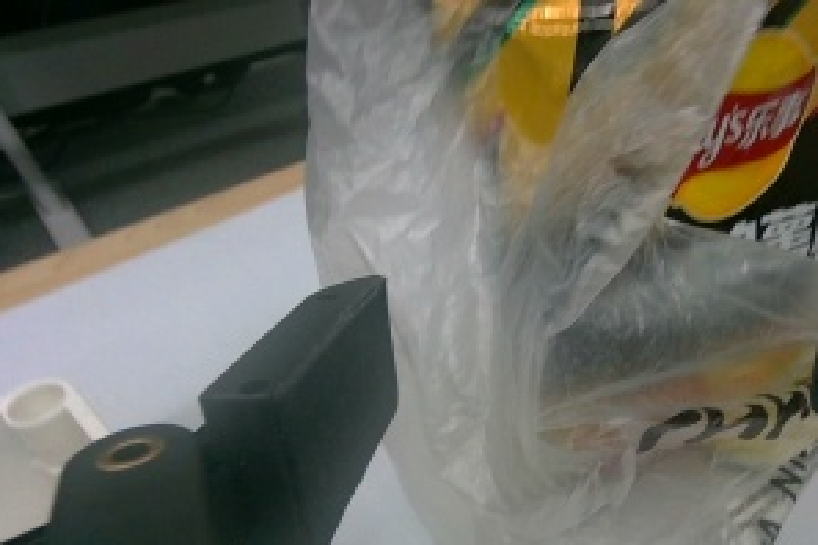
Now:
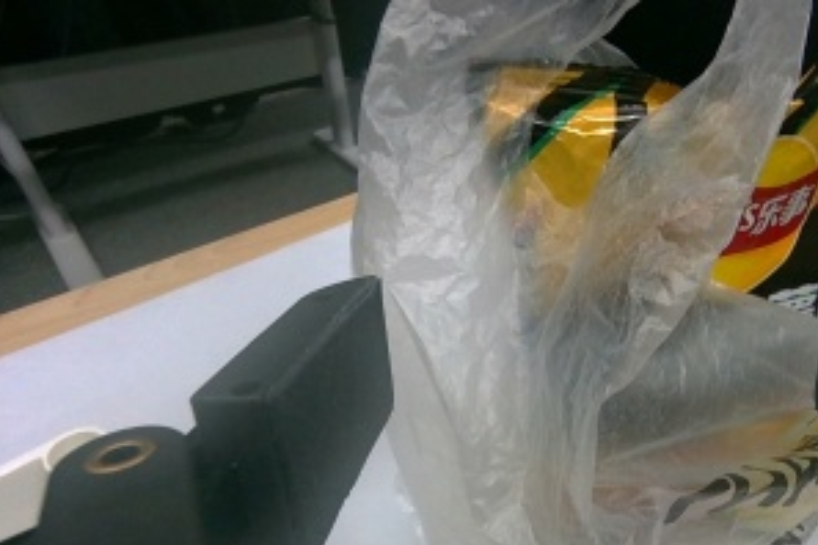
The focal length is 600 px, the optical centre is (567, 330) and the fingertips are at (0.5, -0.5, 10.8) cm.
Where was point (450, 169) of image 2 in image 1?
[410, 95]
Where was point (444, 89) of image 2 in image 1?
[402, 4]
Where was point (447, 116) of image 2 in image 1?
[406, 35]
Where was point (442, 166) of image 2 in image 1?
[401, 92]
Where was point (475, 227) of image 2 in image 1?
[436, 161]
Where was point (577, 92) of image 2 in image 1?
out of view
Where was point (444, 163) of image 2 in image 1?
[404, 89]
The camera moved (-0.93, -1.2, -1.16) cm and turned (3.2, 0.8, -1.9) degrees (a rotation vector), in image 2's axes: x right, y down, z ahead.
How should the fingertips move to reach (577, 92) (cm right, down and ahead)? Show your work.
In image 1: out of view, so can't triangulate
Depth by eye ≈ 15.0 cm
Right of the camera = (x − centre x) × depth / focal length = (577 − 567) × 15.0 / 600 = 0.2 cm
Down from the camera = (y − centre y) × depth / focal length = (92 − 330) × 15.0 / 600 = -6.0 cm
From the fingertips = (right, down, depth) − fingertips = (0.2, -6.0, 15.0) − (0.5, -0.5, 10.8) = (-0.3, -5.5, 4.2) cm
Is that point where the fingertips would close? no
